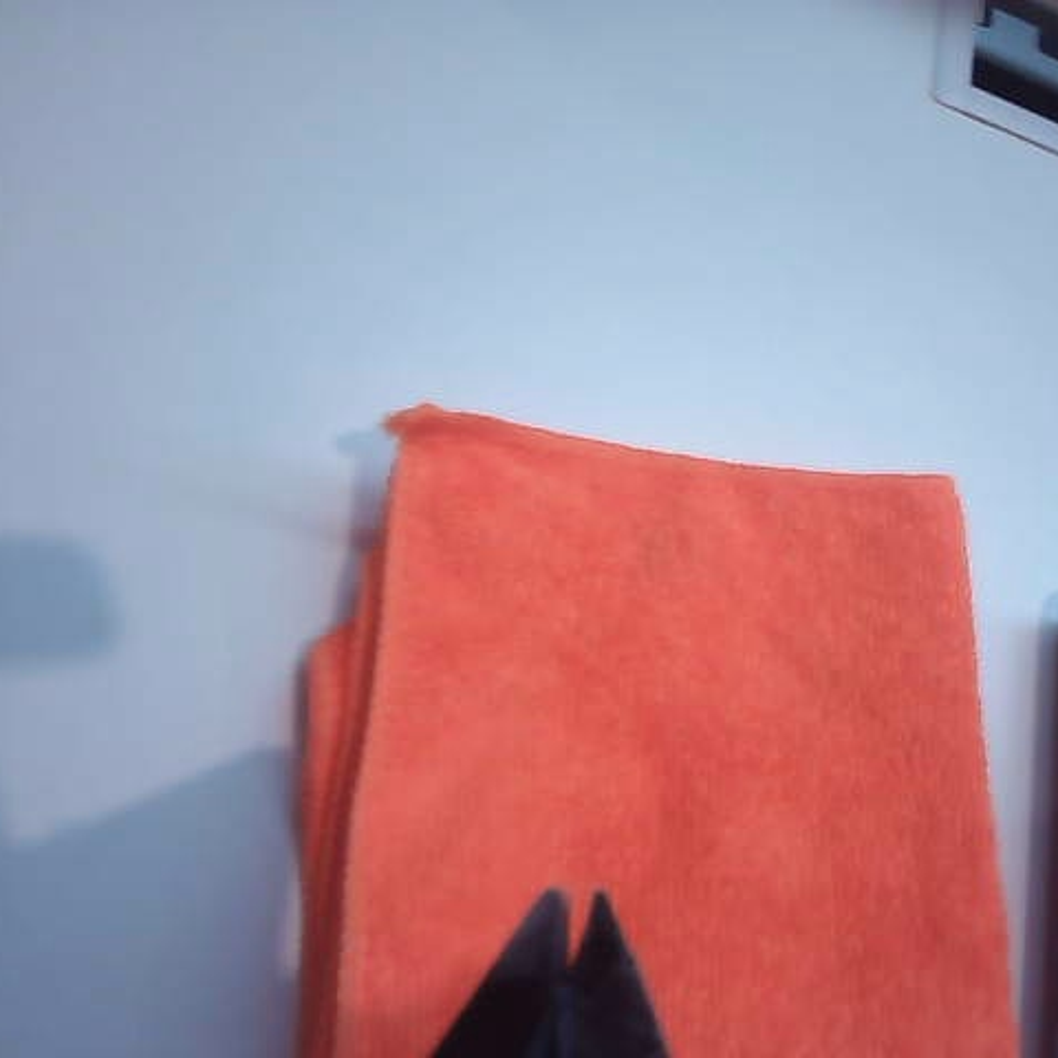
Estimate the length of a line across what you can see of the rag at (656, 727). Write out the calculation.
Actual size ~ 12.6 cm
Endpoints: (656, 452), (656, 1006)
Apparent size = 1006 - 452 = 554 px
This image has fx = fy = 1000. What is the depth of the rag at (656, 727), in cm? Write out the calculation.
Depth = focal length * actual size / apparent size = 1000 * 12.6 / 554 = 22.7 cm
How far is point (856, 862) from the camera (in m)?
0.234
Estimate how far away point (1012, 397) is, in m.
0.326
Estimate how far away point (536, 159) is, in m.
0.302
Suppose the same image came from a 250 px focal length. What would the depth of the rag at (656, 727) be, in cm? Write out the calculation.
Depth = focal length * actual size / apparent size = 250 * 12.6 / 554 = 5.7 cm
